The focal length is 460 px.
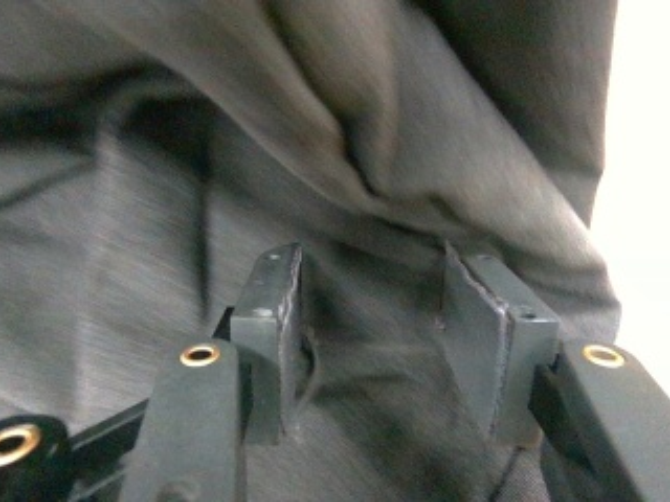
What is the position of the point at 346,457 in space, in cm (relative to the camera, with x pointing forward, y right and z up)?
(9.9, 0.2, -4.5)

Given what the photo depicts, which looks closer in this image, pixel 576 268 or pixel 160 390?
pixel 160 390

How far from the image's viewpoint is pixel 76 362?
0.115m

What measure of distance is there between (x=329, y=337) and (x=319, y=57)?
6.5cm

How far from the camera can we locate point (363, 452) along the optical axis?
9.9 cm

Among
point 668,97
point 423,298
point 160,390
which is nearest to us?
point 160,390

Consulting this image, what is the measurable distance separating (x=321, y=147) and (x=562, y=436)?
6.4 cm

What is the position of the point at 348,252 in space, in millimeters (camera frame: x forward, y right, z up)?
(120, 4, 0)

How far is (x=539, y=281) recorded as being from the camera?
11.0 cm

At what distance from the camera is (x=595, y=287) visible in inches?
4.20

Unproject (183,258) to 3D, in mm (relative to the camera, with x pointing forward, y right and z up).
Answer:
(122, -41, -2)

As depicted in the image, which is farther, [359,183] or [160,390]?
[359,183]

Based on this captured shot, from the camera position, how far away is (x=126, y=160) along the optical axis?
0.129 meters

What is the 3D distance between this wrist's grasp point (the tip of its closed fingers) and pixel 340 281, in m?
0.008

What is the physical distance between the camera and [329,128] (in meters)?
0.087

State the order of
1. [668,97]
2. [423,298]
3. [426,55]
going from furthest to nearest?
[668,97], [423,298], [426,55]

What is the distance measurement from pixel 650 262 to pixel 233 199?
12.2cm

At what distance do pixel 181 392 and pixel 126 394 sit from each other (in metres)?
0.061

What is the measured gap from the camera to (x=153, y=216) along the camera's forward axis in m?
0.124

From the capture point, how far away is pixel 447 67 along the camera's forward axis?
9.3 cm

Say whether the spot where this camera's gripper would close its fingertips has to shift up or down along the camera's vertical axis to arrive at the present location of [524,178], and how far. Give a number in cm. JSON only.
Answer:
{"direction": "up", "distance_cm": 2.4}

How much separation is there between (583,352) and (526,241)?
0.036 m

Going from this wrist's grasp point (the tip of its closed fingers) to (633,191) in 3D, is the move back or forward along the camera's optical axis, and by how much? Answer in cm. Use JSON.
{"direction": "forward", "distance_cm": 3.3}

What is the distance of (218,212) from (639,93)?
15.5cm

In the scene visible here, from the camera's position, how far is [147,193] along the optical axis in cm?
12.6

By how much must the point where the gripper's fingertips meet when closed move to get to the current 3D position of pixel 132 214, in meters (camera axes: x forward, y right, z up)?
(0.011, -0.063, 0.019)

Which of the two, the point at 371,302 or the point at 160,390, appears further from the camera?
the point at 371,302
